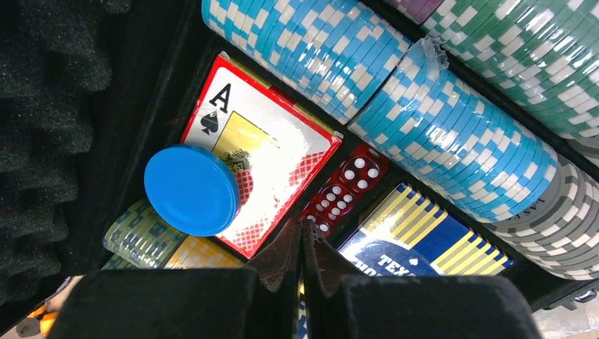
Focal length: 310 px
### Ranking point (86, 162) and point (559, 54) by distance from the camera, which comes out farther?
Point (86, 162).

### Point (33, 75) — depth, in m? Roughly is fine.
0.10m.

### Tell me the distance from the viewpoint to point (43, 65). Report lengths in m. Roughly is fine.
0.10m.

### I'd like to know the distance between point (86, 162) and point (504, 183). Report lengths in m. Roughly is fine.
0.18m.

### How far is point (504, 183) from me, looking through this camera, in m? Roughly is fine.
0.11m.

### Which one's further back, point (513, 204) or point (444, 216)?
Point (444, 216).

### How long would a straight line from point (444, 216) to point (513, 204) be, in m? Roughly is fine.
0.03m.

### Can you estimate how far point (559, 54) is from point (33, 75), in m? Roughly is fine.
0.16m.

